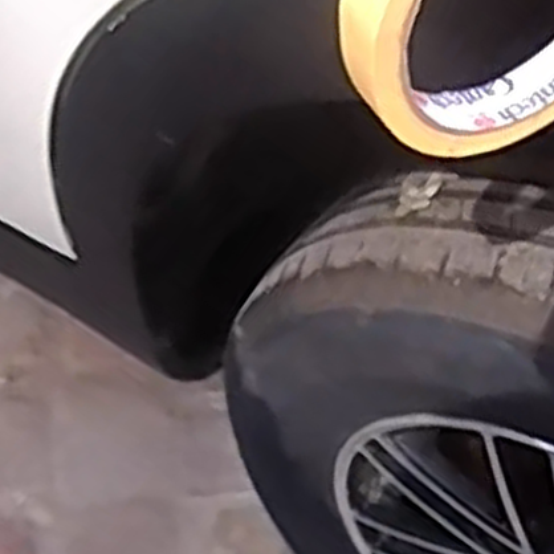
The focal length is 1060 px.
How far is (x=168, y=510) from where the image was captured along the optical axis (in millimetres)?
1079

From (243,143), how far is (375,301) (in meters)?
0.174

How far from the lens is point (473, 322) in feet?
1.630

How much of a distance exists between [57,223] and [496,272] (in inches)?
13.58

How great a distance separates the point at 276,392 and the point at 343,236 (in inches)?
4.72

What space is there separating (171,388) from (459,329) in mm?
675

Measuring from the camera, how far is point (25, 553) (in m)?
1.049

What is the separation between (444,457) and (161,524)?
48.5 cm

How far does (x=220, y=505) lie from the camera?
3.486ft

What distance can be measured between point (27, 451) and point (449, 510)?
61.3 cm

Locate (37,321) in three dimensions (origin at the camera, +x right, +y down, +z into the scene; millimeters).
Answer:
(-265, 52, 1233)

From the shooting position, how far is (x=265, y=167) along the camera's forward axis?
0.720 m

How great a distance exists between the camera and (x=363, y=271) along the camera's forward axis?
0.552 m

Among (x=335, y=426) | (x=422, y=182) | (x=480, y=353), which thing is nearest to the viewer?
(x=480, y=353)

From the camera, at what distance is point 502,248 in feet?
1.621

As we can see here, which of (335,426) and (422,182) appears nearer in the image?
(422,182)

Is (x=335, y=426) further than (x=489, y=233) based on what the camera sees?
Yes

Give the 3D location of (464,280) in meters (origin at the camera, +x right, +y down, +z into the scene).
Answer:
(0.090, 0.002, 0.500)

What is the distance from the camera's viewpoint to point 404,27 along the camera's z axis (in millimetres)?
229

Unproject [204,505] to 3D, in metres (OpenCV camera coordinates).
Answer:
(-0.071, 0.230, 1.067)

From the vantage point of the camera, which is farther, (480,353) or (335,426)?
(335,426)

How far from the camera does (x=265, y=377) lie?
651 mm

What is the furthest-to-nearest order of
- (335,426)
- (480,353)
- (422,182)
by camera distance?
(335,426) > (422,182) > (480,353)
